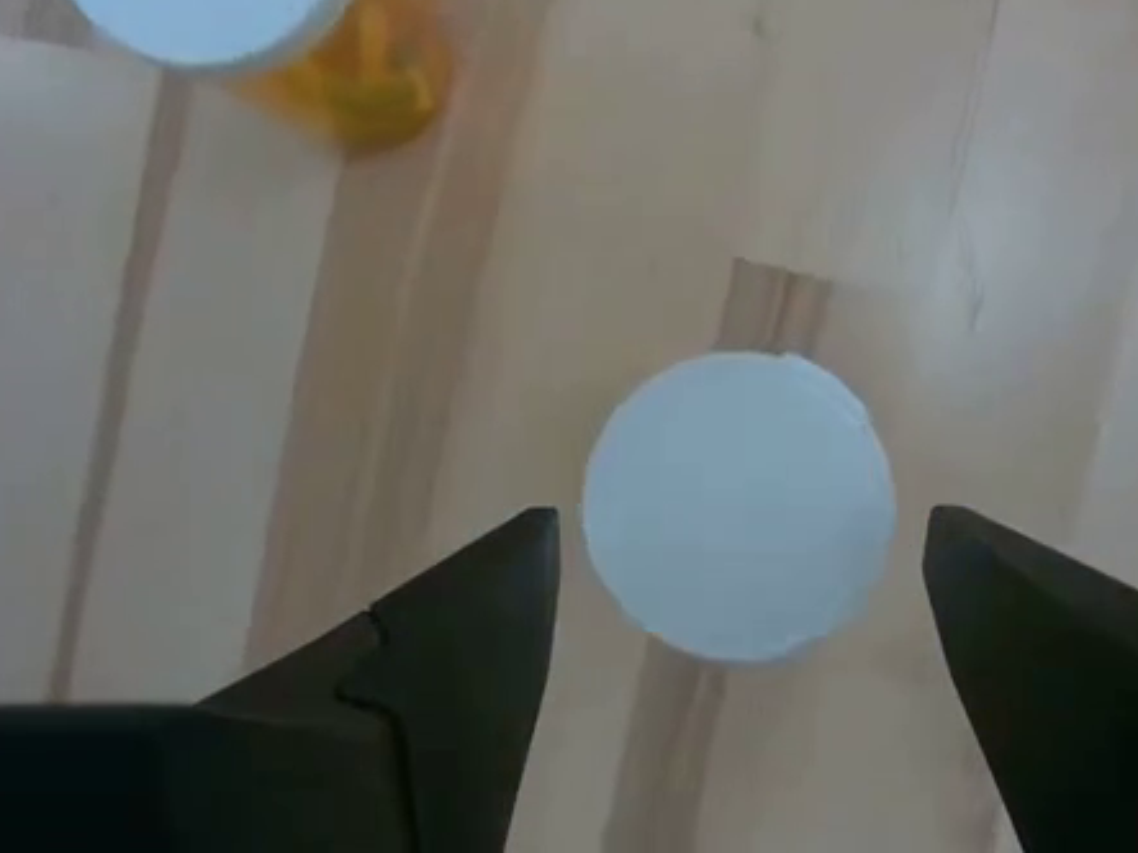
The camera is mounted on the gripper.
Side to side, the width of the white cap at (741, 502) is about 4.4 cm.
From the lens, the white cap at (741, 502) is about 12.0 cm away.
